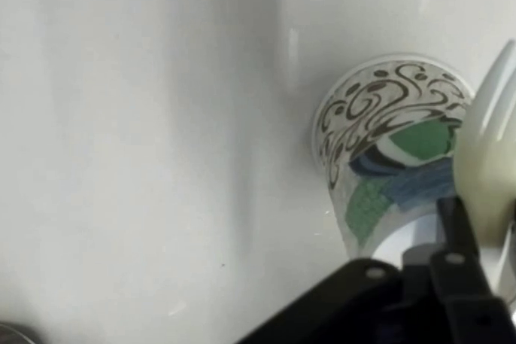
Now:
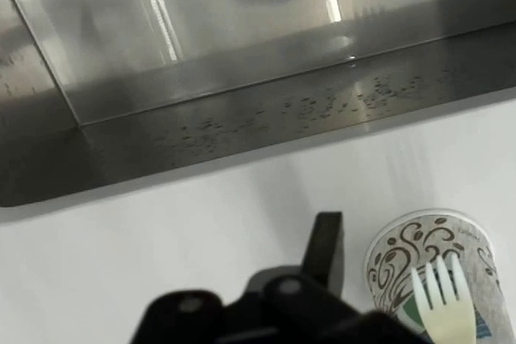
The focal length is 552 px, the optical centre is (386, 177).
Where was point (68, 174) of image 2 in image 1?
out of view
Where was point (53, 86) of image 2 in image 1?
out of view
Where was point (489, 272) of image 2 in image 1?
hidden
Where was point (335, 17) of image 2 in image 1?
out of view
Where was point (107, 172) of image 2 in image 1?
out of view
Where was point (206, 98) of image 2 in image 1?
out of view
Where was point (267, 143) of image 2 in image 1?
out of view
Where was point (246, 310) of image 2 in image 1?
on the gripper
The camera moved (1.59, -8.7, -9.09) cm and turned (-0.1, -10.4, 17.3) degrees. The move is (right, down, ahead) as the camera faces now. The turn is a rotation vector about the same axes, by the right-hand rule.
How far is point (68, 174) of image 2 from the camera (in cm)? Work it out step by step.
Match in image 1: out of view, so can't triangulate
Estimated depth ≈ 38.2 cm
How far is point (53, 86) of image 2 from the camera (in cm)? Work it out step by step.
Match in image 1: out of view, so can't triangulate
Estimated depth ≈ 45.3 cm
